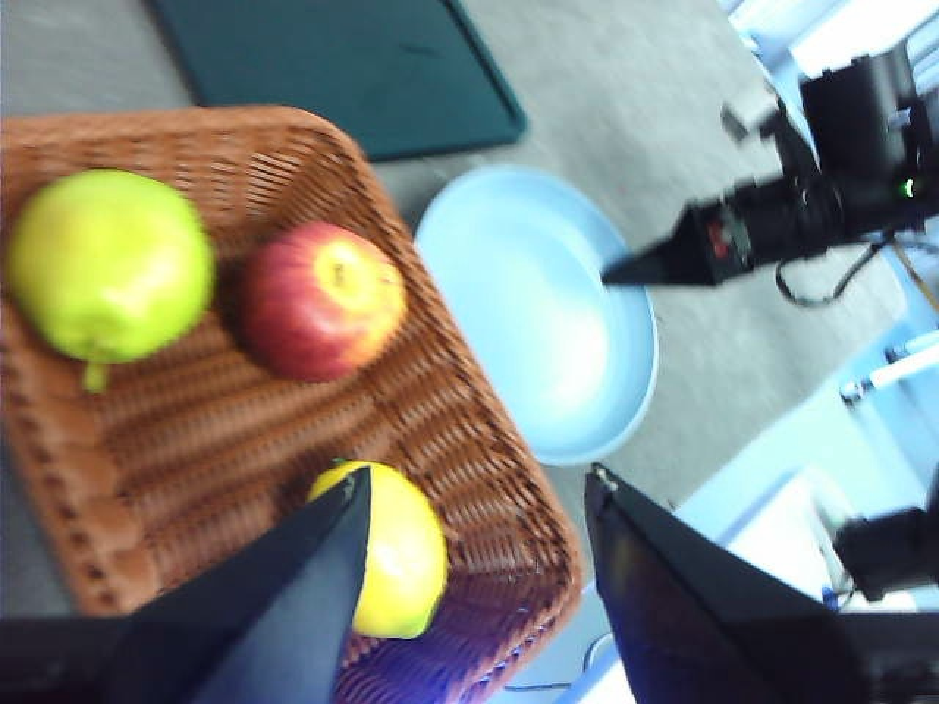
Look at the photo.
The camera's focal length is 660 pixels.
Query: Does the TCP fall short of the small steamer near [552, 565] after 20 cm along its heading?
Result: small steamer not found
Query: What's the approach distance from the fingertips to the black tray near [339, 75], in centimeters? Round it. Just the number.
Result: 39
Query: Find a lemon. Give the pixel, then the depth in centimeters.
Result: [399, 550], 28 cm
